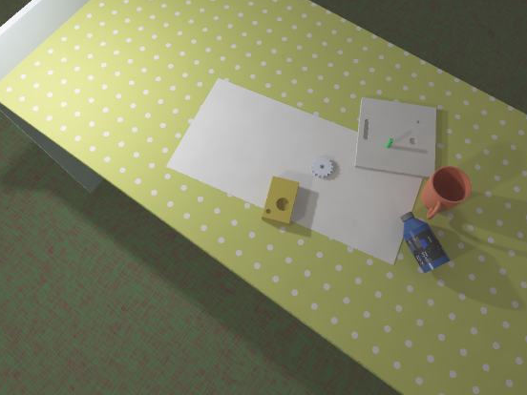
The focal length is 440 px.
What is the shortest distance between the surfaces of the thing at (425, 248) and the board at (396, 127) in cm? 10.9 centimetres
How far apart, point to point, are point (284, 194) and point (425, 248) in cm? 34.5 centimetres
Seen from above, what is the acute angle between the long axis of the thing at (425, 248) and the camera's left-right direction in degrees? 66°
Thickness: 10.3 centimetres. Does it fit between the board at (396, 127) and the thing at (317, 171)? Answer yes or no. No
